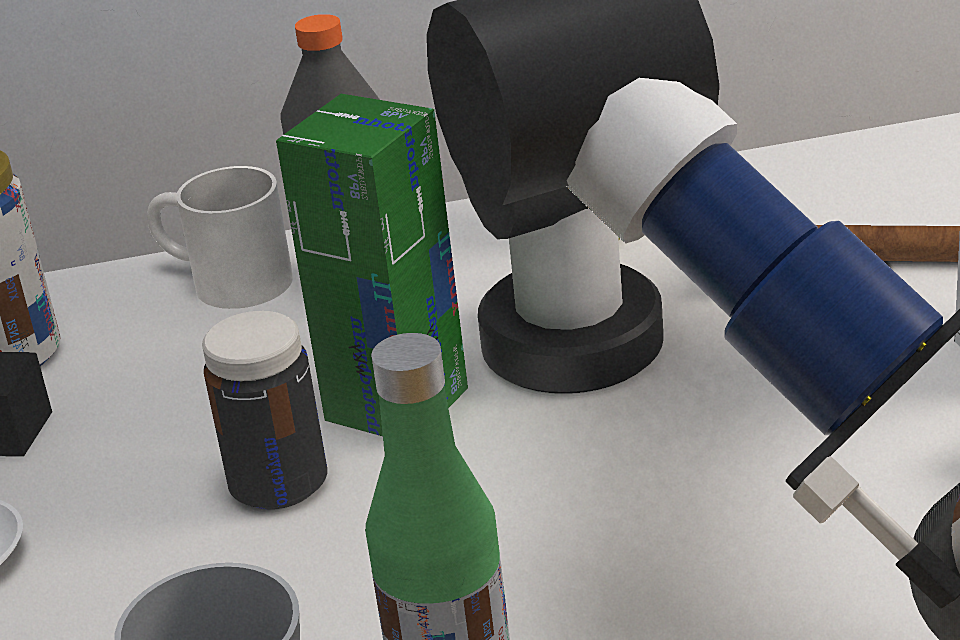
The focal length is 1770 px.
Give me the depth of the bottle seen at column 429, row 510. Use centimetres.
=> 78.2cm
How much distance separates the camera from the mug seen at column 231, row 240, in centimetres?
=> 123.9cm
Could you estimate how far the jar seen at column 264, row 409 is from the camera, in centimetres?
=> 101.7cm
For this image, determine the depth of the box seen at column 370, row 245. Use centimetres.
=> 103.5cm
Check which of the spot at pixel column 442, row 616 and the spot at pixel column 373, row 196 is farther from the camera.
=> The spot at pixel column 373, row 196
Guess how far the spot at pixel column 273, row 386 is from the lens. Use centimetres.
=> 101.2cm
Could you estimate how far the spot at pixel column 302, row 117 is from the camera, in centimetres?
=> 117.4cm
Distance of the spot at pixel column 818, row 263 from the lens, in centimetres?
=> 73.0cm
